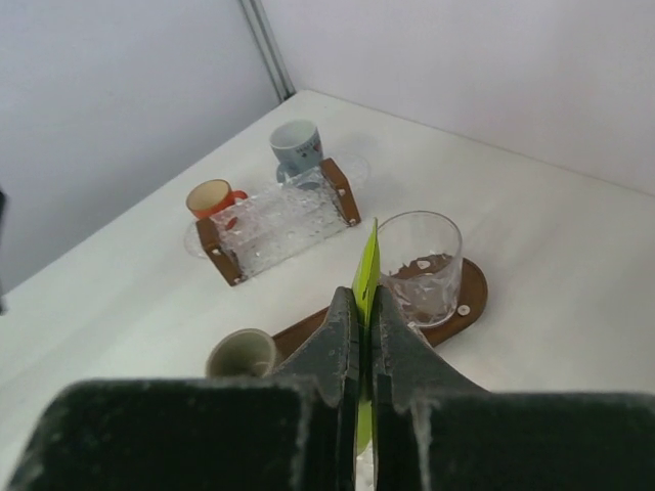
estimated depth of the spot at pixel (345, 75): 0.784 meters
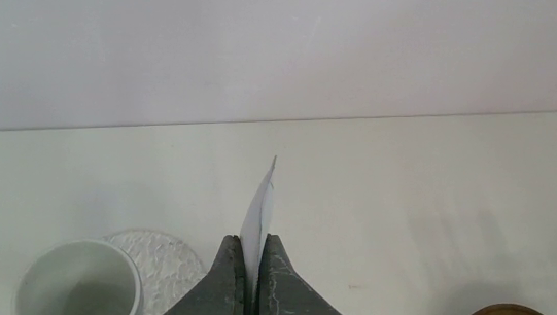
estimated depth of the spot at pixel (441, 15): 0.374 meters
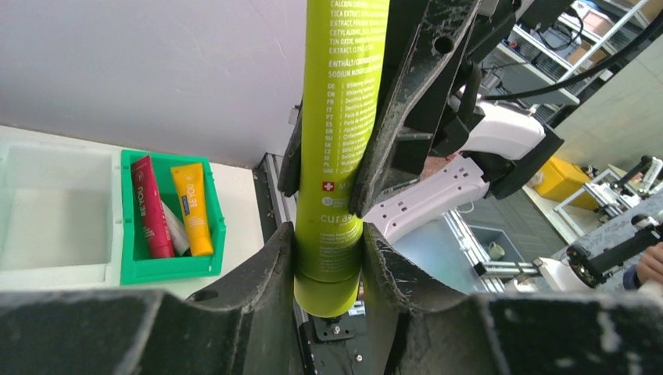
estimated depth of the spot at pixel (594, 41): 3.098 meters
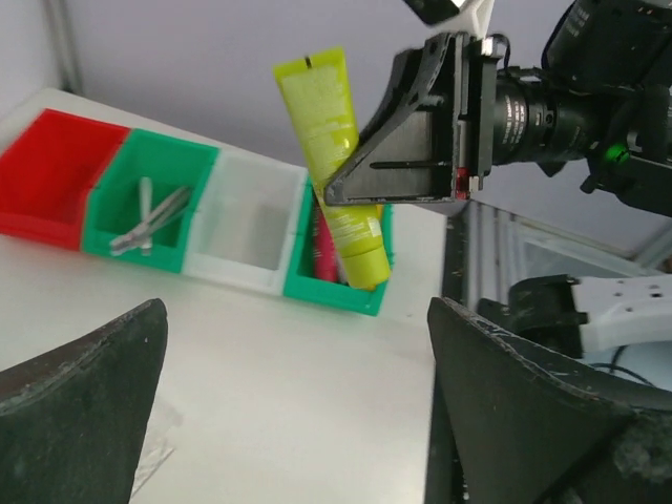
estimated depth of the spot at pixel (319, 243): 0.581 meters
